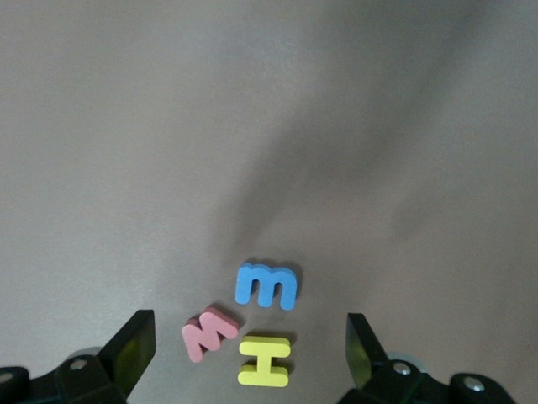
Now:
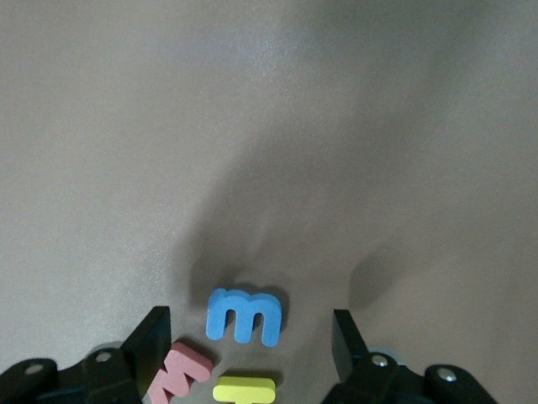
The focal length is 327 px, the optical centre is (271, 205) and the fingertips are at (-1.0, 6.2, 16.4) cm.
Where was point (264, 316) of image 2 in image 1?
[283, 286]
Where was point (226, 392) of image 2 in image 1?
[250, 347]
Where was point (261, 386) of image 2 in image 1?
[278, 343]
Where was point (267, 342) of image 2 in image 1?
[285, 308]
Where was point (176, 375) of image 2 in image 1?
[210, 333]
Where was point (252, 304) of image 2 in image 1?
[273, 275]
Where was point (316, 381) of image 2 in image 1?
[324, 341]
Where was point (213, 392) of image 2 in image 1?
[240, 347]
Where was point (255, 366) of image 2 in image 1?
[275, 327]
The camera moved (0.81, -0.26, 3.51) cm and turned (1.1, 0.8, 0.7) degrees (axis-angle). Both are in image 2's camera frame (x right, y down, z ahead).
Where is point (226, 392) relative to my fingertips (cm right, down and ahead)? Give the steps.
In image 1: (250, 347)
Lens distortion: small
With the camera's turn undone = (250, 347) rotated by (-1.1, -0.8, -0.7) degrees = (247, 355)
Parallax in y = 355 − 392 = -37 px
Pixels from centre = 355 − 205 = 150 px
Depth = (focal length × move down − pixels from centre × move ahead) / parallax = (327 × (-0.26) − 150 × 3.51) / (-37) = (-85.02 − 526.5) / (-37) = -611.52 / (-37) = 16.5 cm
Right of the camera = (x − centre x) × depth / focal length = (226 − 271) × 16.5 / 327 = -2.3 cm
Down from the camera = (y − centre y) × depth / focal length = (392 − 205) × 16.5 / 327 = 9.4 cm
From the fingertips = (right, down, depth) − fingertips = (-2.3, 9.4, 16.5) − (-1.0, 6.2, 16.4) = (-1.3, 3.2, 0.1) cm
If I closed now, would that point be between the fingertips? no
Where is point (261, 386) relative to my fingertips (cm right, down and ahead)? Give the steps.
In image 1: (278, 343)
Lens distortion: small
With the camera's turn undone = (278, 343) rotated by (-1.1, -0.8, -0.7) degrees = (275, 350)
Parallax in y = 350 − 386 = -36 px
Pixels from centre = 350 − 205 = 145 px
Depth = (focal length × move down − pixels from centre × move ahead) / parallax = (327 × (-0.26) − 145 × 3.51) / (-36) = (-85.02 − 508.95) / (-36) = -593.97 / (-36) = 16.5 cm
Right of the camera = (x − centre x) × depth / focal length = (261 − 271) × 16.5 / 327 = -0.5 cm
Down from the camera = (y − centre y) × depth / focal length = (386 − 205) × 16.5 / 327 = 9.1 cm
From the fingertips = (right, down, depth) − fingertips = (-0.5, 9.1, 16.5) − (-1.0, 6.2, 16.4) = (0.5, 2.9, 0.1) cm
If I closed now, would that point be between the fingertips? no
